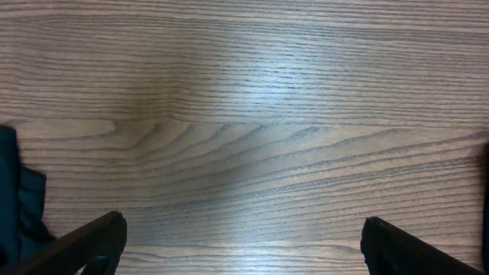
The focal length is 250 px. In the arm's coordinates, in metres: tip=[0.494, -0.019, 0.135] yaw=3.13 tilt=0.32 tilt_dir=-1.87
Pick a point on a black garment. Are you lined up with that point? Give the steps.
Black garment: pixel (24, 234)
Where the gripper would land: (230, 152)
Offset right in the picture ≈ -0.181 m
Offset up in the picture ≈ -0.070 m
Picture right, in the arm's axes = (cos(yaw), sin(yaw)) = (cos(3.13), sin(3.13)) = (-1.000, 0.012)
Picture up, in the arm's axes = (-sin(yaw), cos(yaw)) = (-0.012, -1.000)
Move = offset right × picture right + offset up × picture up = -0.181 × (-1.000, 0.012) + (-0.070) × (-0.012, -1.000) = (0.182, 0.068) m
New position = tip + move = (0.494, -0.019) + (0.182, 0.068) = (0.676, 0.049) m
Distance to move = √(0.182² + 0.068²) = 0.194 m
Lined up (within 0.02 m)? 0.194 ≥ 0.02, so no
